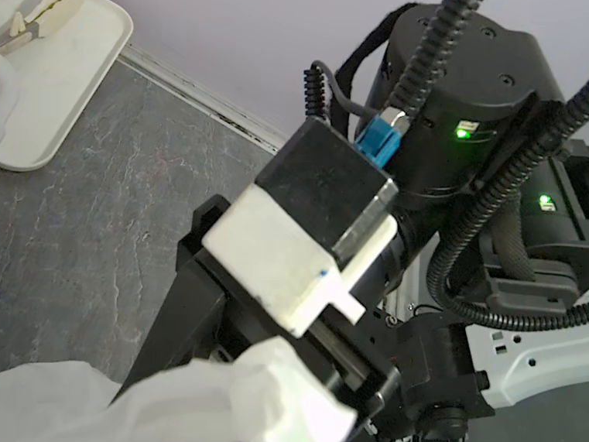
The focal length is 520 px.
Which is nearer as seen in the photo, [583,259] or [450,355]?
[583,259]

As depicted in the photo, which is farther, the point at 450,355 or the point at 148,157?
the point at 148,157

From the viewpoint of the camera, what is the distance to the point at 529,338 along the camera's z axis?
1.400ft

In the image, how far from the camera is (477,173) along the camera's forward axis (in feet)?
0.710

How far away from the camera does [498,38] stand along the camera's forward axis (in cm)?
21.0

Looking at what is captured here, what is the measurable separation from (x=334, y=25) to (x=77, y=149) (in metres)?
0.321

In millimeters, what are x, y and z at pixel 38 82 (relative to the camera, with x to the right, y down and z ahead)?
(-271, -138, 524)

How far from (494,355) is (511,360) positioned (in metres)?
0.013

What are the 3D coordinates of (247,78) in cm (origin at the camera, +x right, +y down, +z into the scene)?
(-6.4, -18.1, 68.0)

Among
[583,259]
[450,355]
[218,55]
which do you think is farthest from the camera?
[218,55]

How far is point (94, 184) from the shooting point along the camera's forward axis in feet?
1.680

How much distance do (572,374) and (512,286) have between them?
0.680ft

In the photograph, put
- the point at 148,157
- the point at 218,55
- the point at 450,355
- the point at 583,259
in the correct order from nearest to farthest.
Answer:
the point at 583,259 < the point at 450,355 < the point at 148,157 < the point at 218,55

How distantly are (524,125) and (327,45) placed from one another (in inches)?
18.22

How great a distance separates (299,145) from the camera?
141 millimetres

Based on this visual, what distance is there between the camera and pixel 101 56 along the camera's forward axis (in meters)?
0.580

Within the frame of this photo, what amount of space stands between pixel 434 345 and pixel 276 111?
0.375 meters

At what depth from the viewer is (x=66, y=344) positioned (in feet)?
1.425

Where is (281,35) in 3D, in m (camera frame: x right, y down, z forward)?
(-0.017, -0.216, 0.626)

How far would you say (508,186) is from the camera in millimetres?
211

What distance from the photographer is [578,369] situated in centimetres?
41.0
